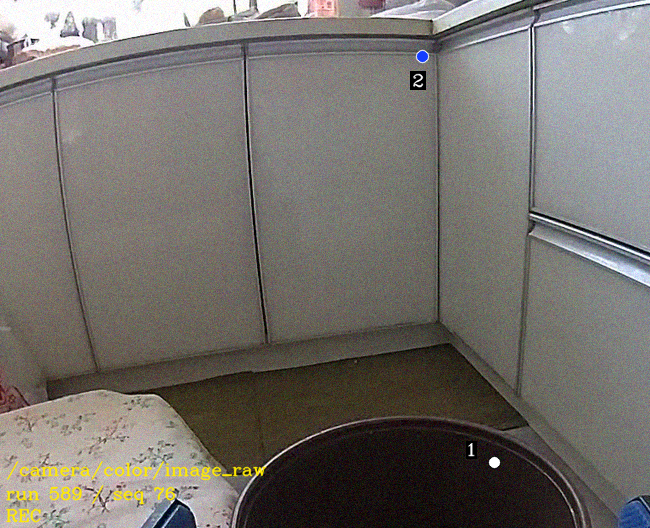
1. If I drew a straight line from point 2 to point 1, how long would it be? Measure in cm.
90.1 centimetres
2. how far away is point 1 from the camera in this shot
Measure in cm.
40.6 centimetres
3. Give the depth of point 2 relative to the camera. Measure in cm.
105.2 centimetres
